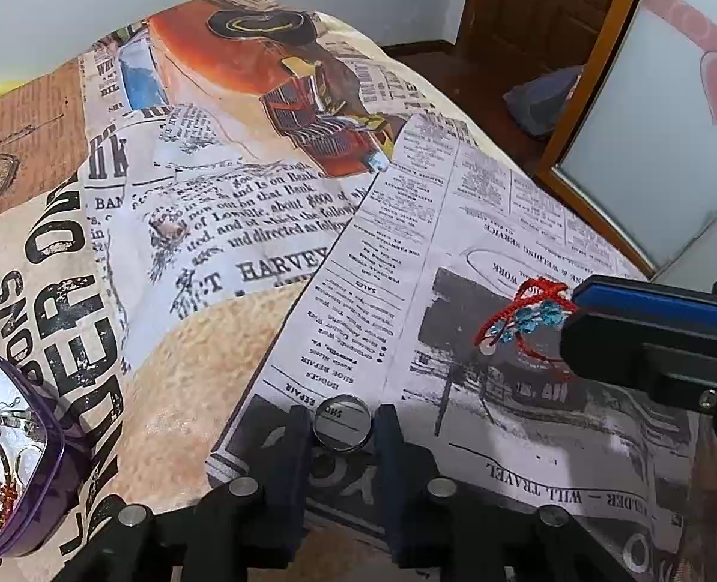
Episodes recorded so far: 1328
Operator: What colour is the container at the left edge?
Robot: The container is purple.
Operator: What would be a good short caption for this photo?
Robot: Gripper at work over newspaper print
Operator: Guess how far the newspaper-print bedspread located at (235,249) is from the lens.
Robot: about 15.9 centimetres
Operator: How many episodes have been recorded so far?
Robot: So far, 1328 episodes have been recorded.
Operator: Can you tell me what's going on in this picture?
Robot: A black gripper is positioned around a small ring-shaped item above a newspaper-print surface, with a red and blue beaded trinket and a purple container of small items nearby.
